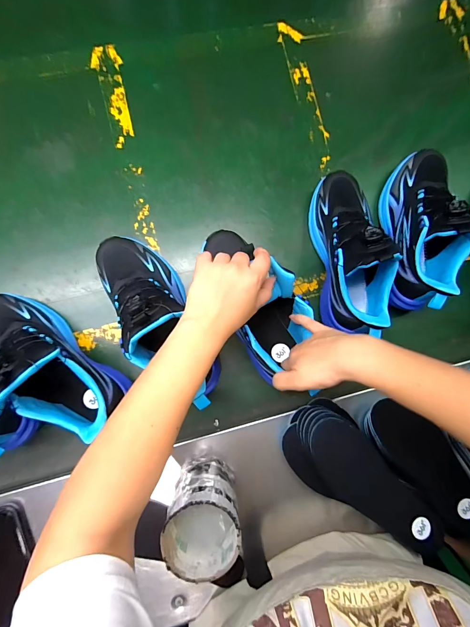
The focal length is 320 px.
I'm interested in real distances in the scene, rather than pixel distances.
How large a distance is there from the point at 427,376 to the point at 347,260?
185 mm

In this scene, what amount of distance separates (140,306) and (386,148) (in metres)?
0.49

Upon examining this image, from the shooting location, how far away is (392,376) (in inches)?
10.38

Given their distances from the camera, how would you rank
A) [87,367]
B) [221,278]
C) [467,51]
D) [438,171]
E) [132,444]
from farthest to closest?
[467,51], [438,171], [87,367], [221,278], [132,444]

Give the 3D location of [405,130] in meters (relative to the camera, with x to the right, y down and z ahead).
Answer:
(0.294, -0.314, 0.541)

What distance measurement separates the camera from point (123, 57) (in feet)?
1.67

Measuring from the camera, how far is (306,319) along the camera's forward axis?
0.38 metres

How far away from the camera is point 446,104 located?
1.810 feet

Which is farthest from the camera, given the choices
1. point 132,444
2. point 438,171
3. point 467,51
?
point 467,51

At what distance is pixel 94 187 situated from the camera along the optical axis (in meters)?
0.49

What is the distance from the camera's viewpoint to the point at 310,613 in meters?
0.20

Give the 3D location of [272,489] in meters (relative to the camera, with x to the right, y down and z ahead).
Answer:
(0.062, 0.287, 0.498)

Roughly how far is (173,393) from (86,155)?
41.3 cm

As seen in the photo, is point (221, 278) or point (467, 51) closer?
point (221, 278)

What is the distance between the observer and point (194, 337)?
0.30 m

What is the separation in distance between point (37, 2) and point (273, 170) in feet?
1.48

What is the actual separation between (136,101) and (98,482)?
20.74 inches

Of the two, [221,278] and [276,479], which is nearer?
[221,278]

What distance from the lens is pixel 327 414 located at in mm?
409

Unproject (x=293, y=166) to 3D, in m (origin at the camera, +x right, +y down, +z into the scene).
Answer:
(0.094, -0.233, 0.509)

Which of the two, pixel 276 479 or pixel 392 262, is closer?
pixel 392 262

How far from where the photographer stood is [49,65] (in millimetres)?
505

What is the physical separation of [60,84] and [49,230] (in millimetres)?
221
